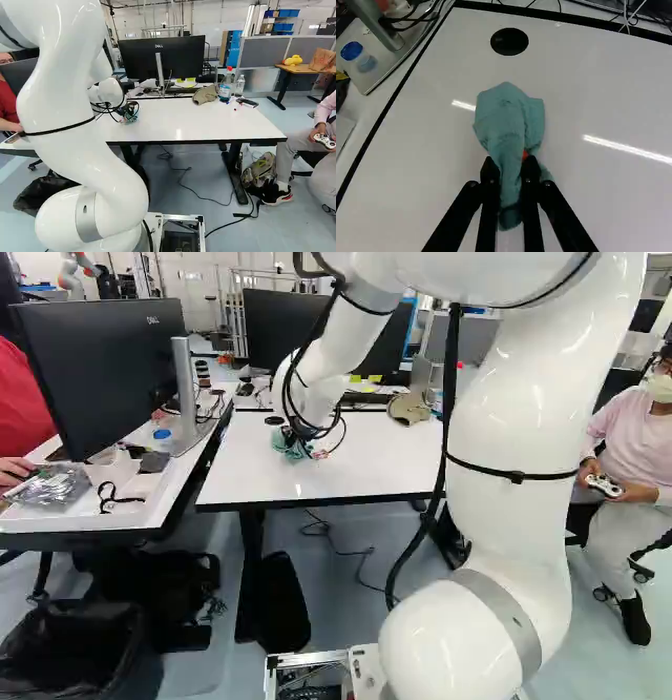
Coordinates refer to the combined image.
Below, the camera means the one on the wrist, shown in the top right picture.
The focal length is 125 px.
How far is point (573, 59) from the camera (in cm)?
26.0
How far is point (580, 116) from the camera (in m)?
0.219
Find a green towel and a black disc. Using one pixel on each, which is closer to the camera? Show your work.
Green towel: pixel (505, 118), depth ≈ 14.4 cm
Black disc: pixel (510, 42), depth ≈ 27.9 cm
Comparison: 14.4 < 27.9
Closer to the camera: green towel
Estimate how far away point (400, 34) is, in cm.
34.6
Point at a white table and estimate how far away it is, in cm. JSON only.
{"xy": [588, 194], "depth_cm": 17.9}
